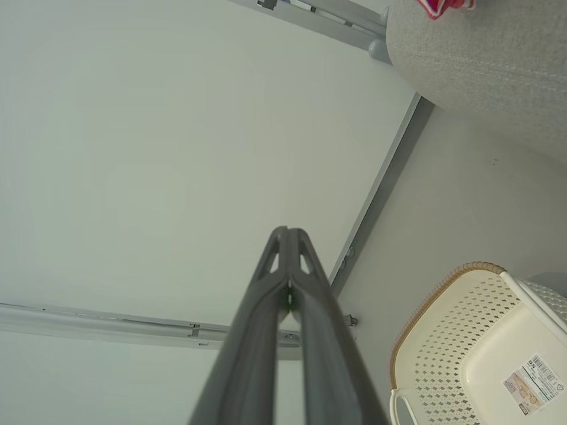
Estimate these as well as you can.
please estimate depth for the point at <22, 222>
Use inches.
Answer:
30.7 in, roughly.
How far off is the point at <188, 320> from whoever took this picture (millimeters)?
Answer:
Depth: 1035 mm.
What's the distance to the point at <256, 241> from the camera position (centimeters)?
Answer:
The camera is 89.4 cm from the point at <256, 241>.
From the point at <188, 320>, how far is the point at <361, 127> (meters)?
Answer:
I get 0.863 m.
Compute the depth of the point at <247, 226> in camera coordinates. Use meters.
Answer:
About 0.865 m from the camera.
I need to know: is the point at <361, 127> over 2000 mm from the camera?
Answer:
no
